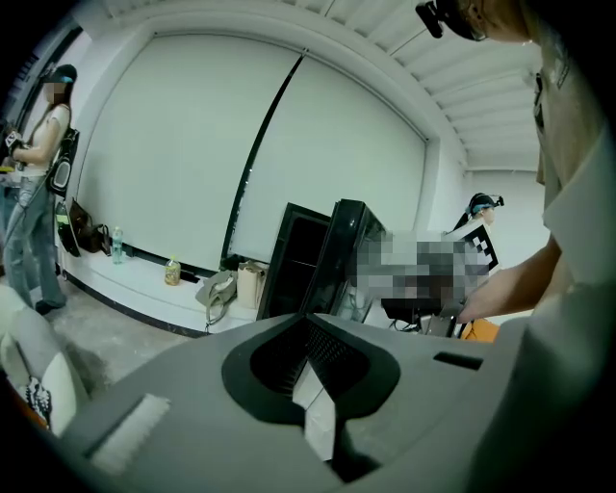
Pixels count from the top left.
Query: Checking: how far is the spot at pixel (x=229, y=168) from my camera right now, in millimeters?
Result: ~837 mm
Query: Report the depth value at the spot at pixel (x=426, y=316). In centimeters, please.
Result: ~16.4 cm
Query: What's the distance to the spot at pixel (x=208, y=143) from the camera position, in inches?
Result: ~29.5 in
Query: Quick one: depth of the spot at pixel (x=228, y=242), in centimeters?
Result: ~97.5 cm
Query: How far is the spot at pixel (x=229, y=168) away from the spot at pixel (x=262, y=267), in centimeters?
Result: ~70.8 cm
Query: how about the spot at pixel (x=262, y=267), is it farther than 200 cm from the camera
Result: no
